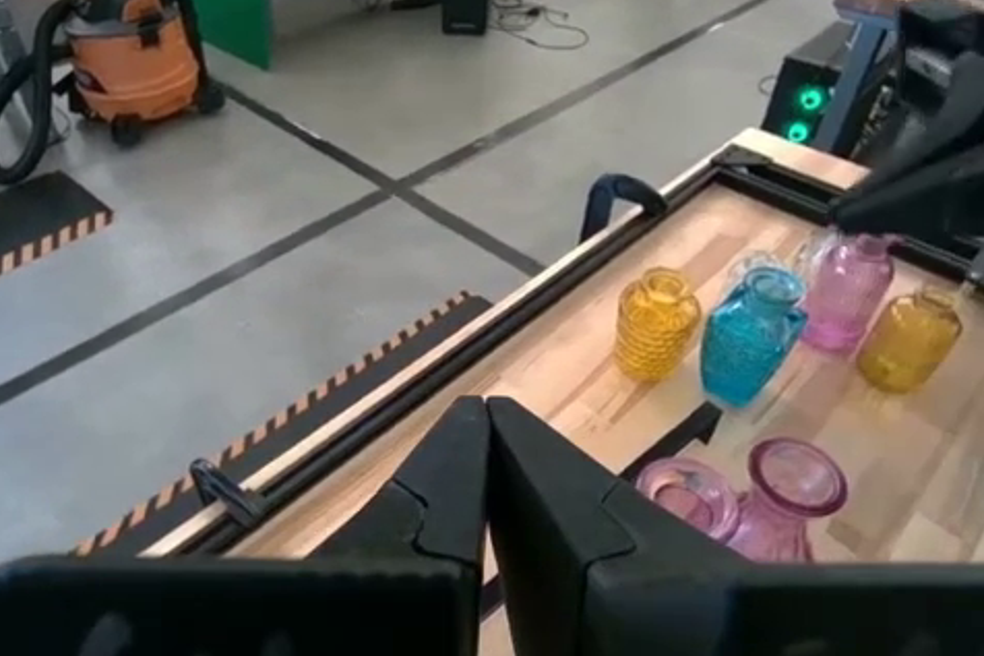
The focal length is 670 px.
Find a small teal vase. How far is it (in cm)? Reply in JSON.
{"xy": [753, 323], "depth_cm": 55.9}
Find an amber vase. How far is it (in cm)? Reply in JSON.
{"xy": [658, 303], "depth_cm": 59.3}
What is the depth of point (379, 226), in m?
2.348
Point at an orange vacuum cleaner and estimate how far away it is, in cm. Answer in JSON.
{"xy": [139, 79], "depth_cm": 271.7}
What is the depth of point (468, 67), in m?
3.376
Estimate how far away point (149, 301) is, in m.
2.054
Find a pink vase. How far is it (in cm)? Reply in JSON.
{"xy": [854, 265], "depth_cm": 62.7}
